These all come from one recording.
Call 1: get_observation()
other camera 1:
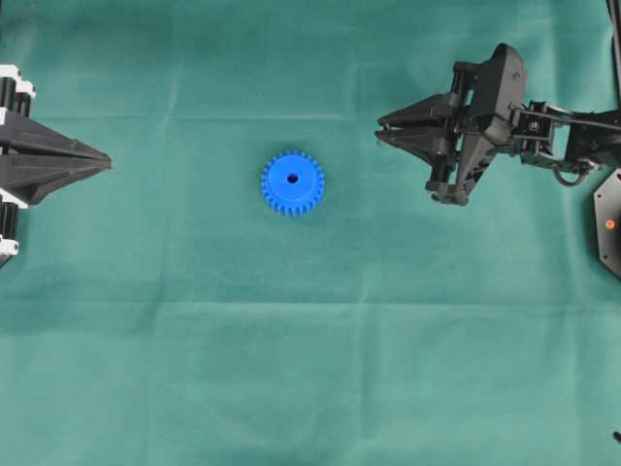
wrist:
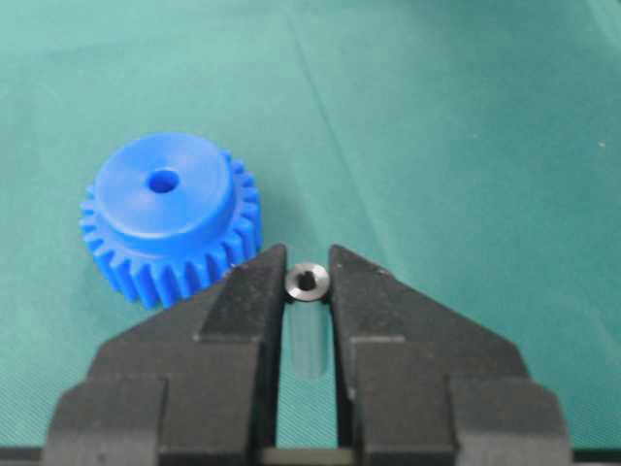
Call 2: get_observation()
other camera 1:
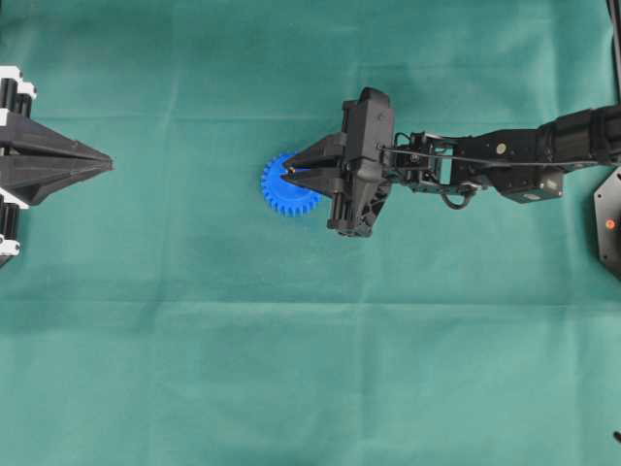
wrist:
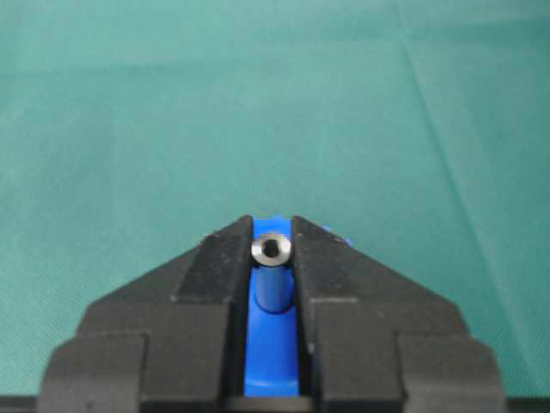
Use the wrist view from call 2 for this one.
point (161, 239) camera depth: 24.3 centimetres
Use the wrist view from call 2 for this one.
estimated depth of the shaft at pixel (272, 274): 14.2 centimetres
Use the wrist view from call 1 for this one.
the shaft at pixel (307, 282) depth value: 14.4 centimetres
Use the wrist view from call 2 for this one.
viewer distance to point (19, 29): 31.6 centimetres
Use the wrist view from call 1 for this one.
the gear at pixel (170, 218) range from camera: 25.9 centimetres
